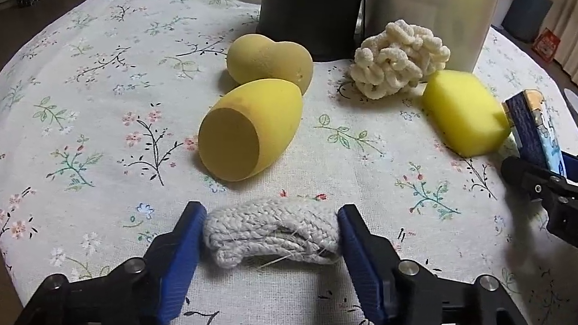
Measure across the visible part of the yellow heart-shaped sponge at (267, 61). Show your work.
True size ≈ 5.4 cm
Edge pixels: (226, 55), (313, 69)
Apparent size = √((313 - 226)² + (69 - 55)²) = 88 px
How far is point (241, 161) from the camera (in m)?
0.128
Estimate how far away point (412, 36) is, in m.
0.155
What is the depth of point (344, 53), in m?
0.224
